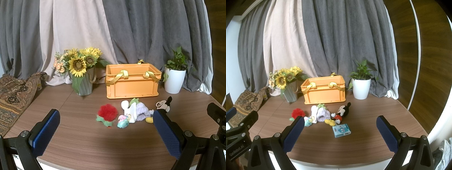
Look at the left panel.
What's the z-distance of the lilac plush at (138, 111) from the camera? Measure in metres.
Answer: About 0.420 m.
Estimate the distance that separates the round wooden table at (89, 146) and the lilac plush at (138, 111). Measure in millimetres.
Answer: About 228 mm.
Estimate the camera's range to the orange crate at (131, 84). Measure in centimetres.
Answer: About 57.1 cm.
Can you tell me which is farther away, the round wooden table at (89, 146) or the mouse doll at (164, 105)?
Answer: The mouse doll.
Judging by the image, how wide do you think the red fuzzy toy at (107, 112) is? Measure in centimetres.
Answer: About 7.5 cm.
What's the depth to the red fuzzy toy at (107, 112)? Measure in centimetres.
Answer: About 42.0 cm.
